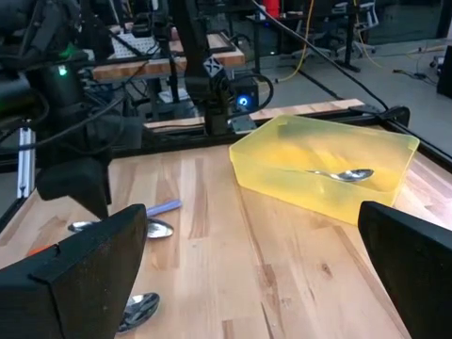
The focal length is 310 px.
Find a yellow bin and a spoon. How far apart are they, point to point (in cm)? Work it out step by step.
Yellow bin: at (298, 144), depth ≈ 61.7 cm
Spoon: at (361, 173), depth ≈ 49.1 cm
Offset in the image plane ≈ 9.2 cm
Depth offset = 61.7 − 49.1 = 12.6 cm
Distance = √(offset in the image plane² + depth offset²) = √(9.2² + 12.6²) = 15.6 cm
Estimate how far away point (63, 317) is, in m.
0.062
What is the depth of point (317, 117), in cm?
73.8
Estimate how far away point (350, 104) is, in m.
0.791
